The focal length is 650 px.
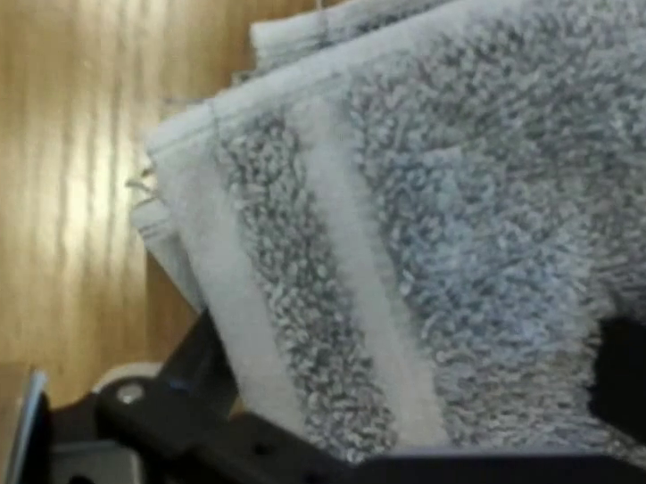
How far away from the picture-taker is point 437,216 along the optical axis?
130 mm

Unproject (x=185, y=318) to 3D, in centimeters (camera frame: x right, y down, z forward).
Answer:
(-3.4, 1.9, 15.9)

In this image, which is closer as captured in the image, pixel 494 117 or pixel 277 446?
pixel 277 446

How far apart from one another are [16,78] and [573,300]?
129 millimetres

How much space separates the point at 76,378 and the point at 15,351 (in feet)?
0.05

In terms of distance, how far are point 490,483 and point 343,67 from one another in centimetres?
7.6

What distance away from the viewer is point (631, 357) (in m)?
0.13

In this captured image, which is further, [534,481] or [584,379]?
[584,379]

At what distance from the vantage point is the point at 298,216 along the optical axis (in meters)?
0.13

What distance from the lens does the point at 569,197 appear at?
0.13 meters

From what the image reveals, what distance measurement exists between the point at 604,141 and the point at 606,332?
3.9cm

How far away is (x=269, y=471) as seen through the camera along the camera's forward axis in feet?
0.28

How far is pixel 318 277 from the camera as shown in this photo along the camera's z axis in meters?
0.13

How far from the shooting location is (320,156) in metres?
0.12

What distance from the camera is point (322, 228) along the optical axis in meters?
0.13

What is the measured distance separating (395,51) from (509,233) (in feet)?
0.14

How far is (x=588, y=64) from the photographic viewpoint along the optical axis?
0.12 metres

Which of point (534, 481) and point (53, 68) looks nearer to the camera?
point (534, 481)

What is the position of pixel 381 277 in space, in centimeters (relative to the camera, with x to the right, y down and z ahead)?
(1.2, 0.7, 13.2)

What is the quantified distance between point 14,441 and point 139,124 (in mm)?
76

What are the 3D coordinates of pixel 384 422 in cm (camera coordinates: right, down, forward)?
(1.3, 3.8, 14.0)
